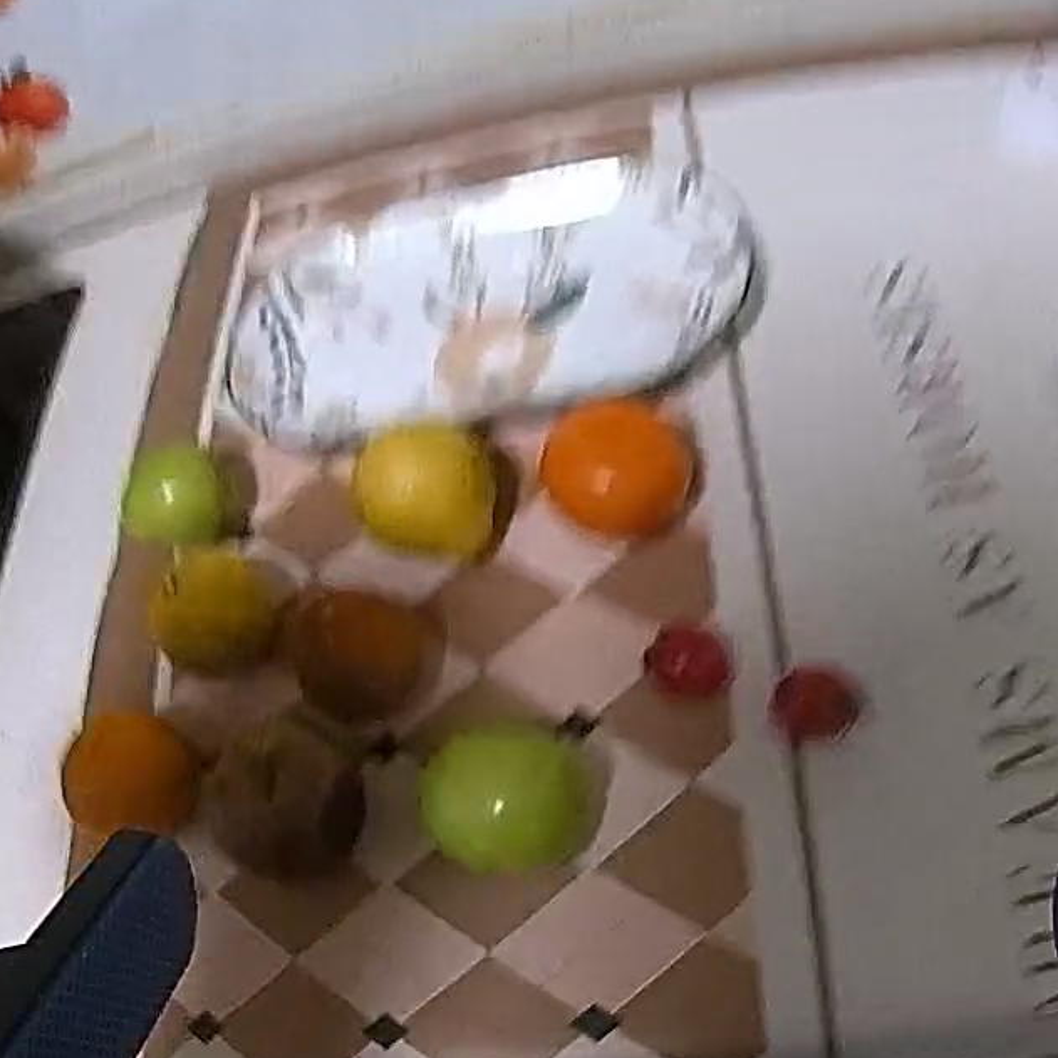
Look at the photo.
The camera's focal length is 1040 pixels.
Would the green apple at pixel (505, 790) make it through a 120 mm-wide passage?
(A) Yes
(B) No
(A) Yes
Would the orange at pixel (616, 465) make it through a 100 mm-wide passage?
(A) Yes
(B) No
(A) Yes
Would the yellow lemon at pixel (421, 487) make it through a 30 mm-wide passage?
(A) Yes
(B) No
(B) No
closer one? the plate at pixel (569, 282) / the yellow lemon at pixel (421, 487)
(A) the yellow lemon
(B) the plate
(A) the yellow lemon
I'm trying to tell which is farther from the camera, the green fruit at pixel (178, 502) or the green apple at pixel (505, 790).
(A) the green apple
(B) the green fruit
(B) the green fruit
